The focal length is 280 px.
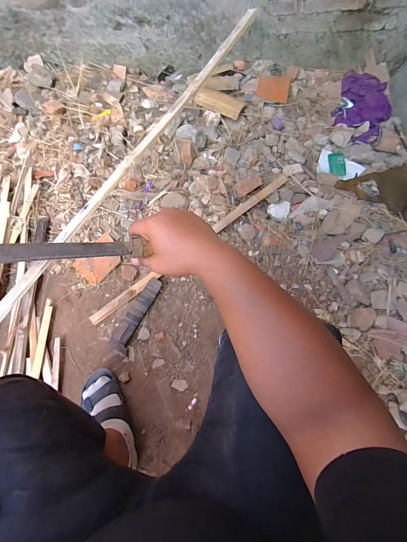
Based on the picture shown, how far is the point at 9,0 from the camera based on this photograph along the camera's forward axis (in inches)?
41.74

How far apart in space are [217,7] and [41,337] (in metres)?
1.277

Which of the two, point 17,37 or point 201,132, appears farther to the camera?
point 17,37

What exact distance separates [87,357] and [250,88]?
1.191 m

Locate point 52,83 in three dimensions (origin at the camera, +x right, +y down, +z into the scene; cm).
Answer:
(-64.5, -80.3, 119.6)

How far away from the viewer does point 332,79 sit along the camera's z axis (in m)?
1.155

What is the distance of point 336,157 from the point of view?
1022 millimetres

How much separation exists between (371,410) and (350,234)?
760mm

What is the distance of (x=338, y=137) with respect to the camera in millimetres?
1059

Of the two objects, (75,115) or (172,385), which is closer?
(172,385)

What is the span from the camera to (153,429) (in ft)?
2.367

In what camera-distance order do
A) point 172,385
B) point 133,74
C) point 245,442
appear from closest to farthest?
point 245,442 → point 172,385 → point 133,74

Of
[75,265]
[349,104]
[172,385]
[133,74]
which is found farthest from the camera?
[133,74]

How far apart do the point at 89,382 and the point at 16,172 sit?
31.83 inches

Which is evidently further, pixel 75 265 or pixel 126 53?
pixel 126 53

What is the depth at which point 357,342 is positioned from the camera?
78.1cm

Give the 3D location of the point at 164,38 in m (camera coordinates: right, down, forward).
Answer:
(-0.158, -0.932, 1.121)

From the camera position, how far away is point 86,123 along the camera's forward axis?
43.92 inches

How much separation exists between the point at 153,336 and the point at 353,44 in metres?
1.354

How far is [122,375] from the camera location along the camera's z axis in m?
0.783

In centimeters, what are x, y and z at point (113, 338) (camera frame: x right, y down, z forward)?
(-25.6, 19.3, 79.9)

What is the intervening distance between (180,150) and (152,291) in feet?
1.724

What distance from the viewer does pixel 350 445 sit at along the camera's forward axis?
241 millimetres
